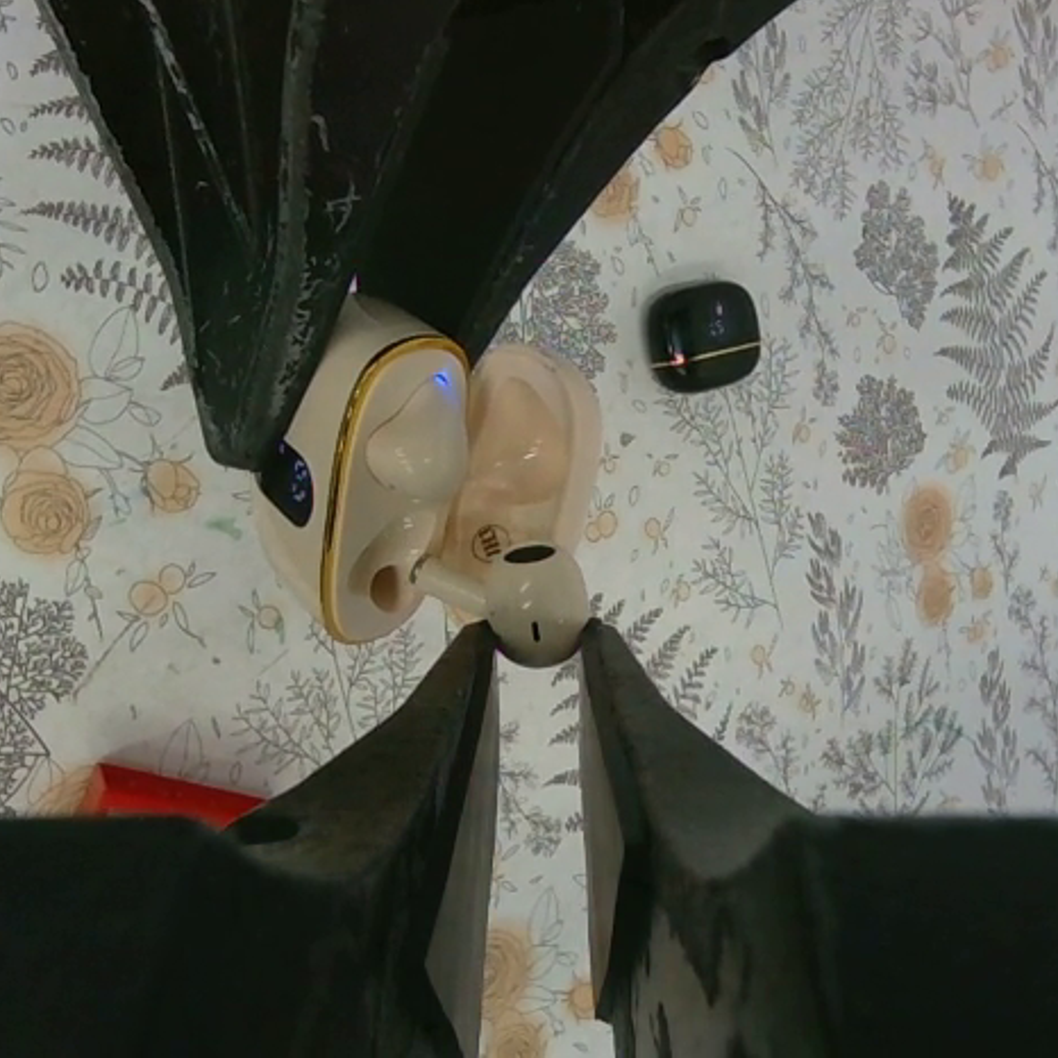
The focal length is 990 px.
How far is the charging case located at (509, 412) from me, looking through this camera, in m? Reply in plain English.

Estimated at 0.150 meters.

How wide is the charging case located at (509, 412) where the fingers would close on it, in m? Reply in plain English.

My estimate is 0.048 meters.

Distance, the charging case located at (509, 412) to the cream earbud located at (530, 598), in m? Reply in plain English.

About 0.030 meters apart.

